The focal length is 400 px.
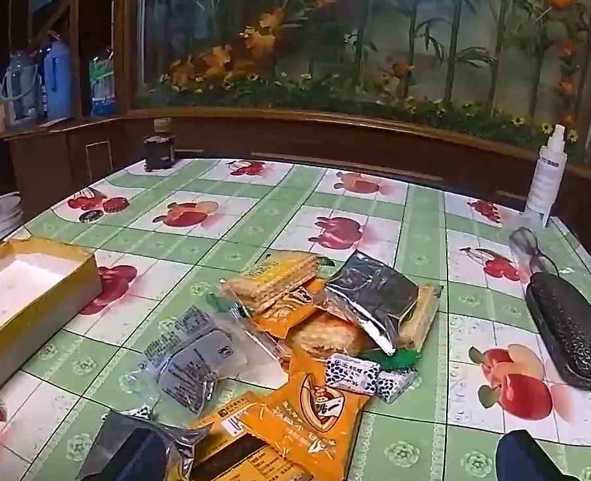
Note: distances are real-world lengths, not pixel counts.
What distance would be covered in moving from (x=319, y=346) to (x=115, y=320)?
19.3 centimetres

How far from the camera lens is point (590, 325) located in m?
0.282

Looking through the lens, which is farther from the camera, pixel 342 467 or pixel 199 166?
pixel 199 166

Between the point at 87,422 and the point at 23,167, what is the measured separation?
5.791 feet

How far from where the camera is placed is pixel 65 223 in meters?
0.525

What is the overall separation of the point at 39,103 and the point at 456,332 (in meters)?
1.916

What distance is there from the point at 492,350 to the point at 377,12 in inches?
49.25

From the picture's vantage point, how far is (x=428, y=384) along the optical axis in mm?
279

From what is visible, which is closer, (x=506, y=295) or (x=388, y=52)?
(x=506, y=295)

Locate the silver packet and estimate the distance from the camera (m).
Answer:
(115, 431), 0.195 m

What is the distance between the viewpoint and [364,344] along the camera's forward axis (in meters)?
0.282

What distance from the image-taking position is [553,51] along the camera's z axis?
1076mm

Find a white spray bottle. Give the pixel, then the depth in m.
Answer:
(546, 182), 0.528 m

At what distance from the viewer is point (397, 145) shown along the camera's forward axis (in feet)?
4.208

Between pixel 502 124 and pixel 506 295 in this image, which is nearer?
pixel 506 295

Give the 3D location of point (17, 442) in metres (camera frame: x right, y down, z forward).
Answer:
(-0.207, 0.131, 0.211)

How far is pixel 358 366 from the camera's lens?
0.794 feet

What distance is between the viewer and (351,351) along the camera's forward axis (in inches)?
10.72

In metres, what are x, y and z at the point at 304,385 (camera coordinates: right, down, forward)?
(0.005, 0.086, 0.228)

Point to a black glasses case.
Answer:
[572,335]
